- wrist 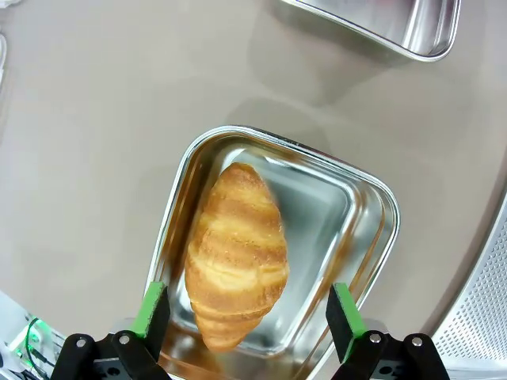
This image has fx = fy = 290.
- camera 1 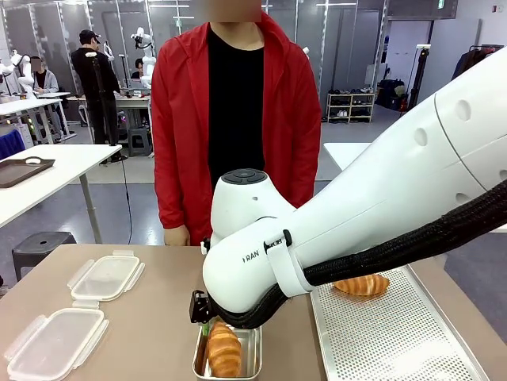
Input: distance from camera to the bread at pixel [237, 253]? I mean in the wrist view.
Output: Approx. 6.7 inches.
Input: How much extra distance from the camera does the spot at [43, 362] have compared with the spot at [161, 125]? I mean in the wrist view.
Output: Approx. 6.5 inches.
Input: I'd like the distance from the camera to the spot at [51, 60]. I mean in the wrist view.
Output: Approx. 7.3 inches.
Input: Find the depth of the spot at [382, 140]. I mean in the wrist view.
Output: Approx. 7.5 inches.
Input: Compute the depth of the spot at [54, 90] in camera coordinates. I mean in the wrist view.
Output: Approx. 7.6 inches.
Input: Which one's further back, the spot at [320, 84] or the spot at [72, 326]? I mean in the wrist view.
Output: The spot at [72, 326].
